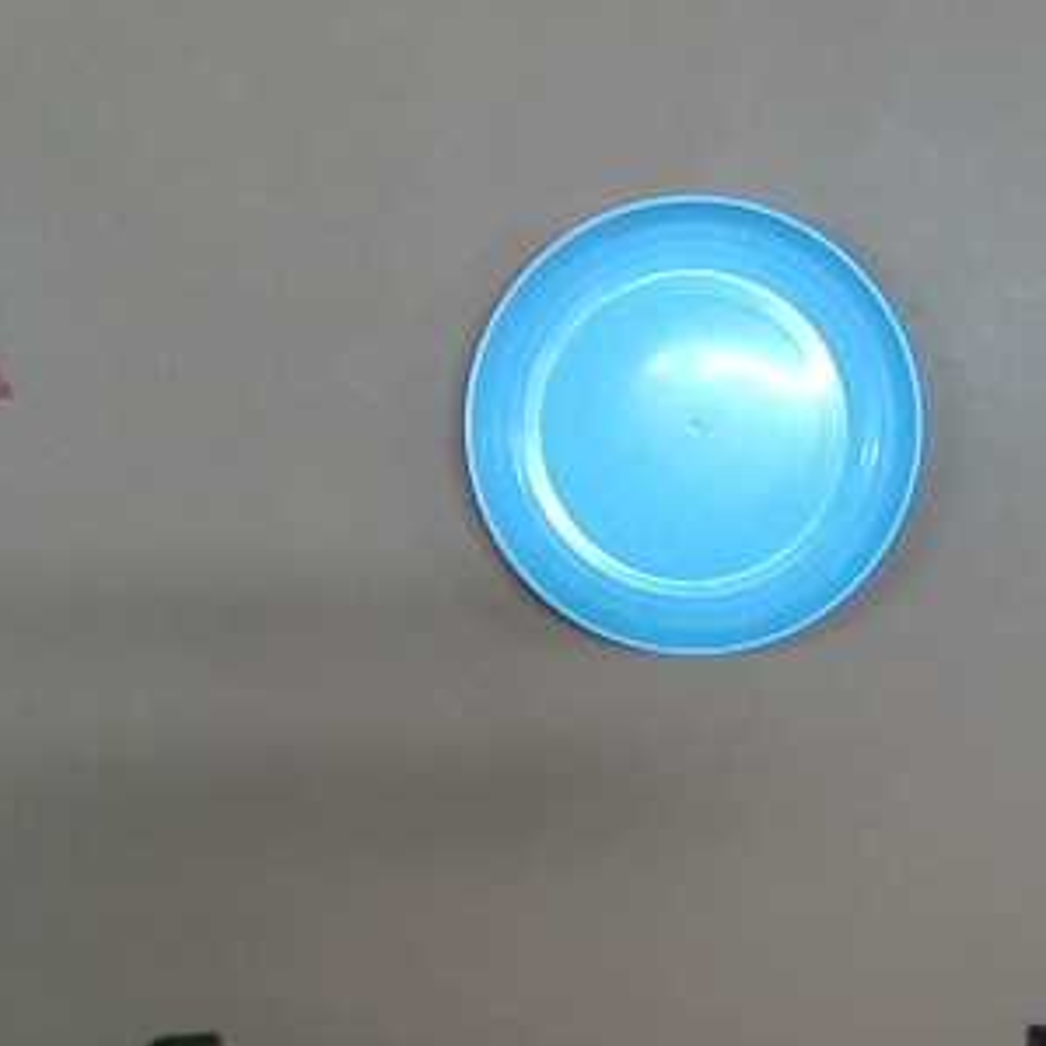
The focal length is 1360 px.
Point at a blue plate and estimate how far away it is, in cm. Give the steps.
Position in the image: (694, 400)
Edges: (694, 197), (694, 652)
Apparent size = 652 - 197 = 455 px
True size ~ 19.7 cm
Depth = focal length * true size / apparent size = 1360 * 19.7 / 455 = 58.9 cm
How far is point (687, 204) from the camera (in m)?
0.577
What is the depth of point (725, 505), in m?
0.609
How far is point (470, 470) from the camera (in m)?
0.582
